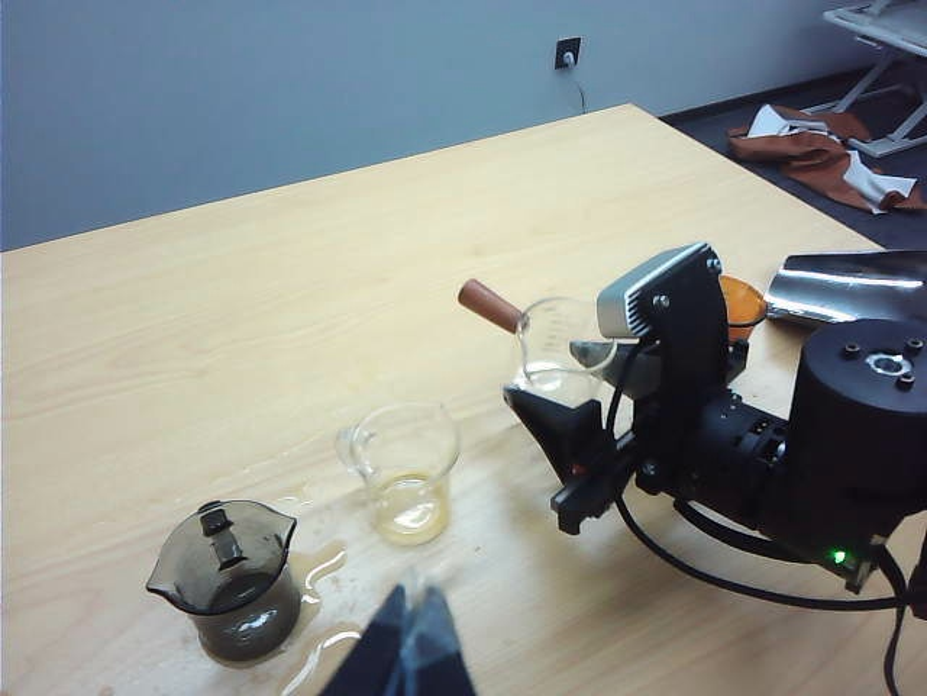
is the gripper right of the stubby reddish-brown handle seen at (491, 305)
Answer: no
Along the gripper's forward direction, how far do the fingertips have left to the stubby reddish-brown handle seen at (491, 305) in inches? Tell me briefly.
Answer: 12.1 inches or so.
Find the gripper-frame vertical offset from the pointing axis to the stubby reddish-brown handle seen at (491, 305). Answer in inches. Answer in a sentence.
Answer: Shift 3.7 inches down.
